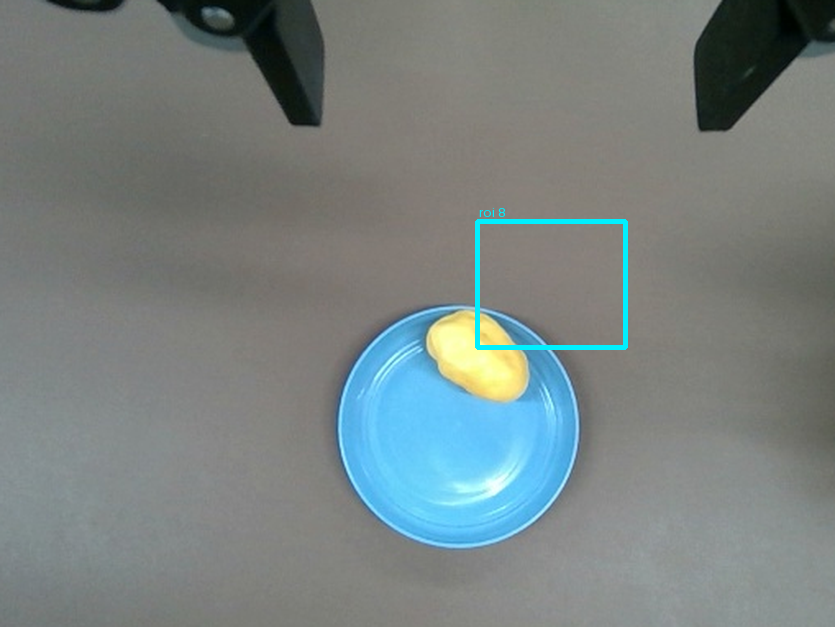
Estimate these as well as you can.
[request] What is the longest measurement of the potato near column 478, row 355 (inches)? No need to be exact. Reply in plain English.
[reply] close to 4 in
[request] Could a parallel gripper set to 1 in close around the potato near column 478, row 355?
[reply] no
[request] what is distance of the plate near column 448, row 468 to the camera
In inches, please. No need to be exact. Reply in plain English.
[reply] 21 in, roughly.
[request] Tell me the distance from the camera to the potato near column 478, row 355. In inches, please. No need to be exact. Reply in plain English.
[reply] It's about 20 in away.
